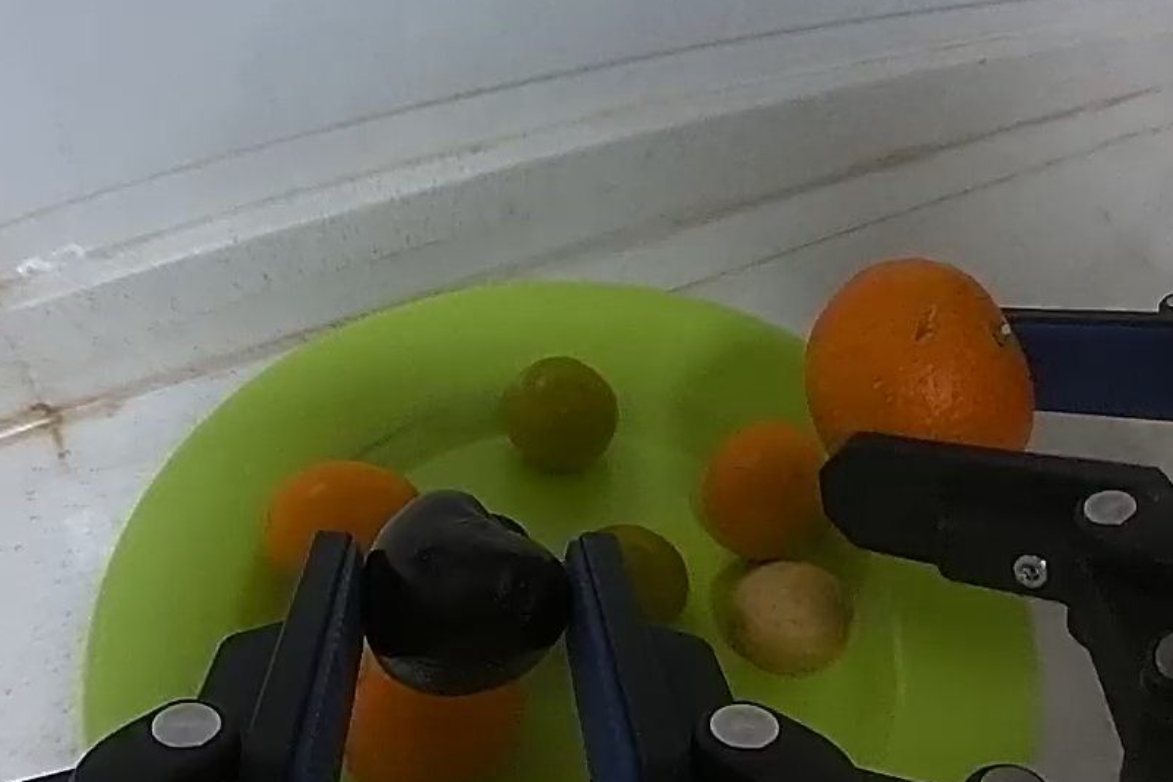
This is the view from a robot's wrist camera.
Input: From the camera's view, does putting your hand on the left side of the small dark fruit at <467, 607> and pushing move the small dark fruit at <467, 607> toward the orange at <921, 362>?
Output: yes
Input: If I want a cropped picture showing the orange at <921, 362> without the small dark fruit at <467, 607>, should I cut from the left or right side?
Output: left
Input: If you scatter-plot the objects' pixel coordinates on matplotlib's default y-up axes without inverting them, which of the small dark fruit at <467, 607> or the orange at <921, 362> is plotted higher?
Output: the small dark fruit
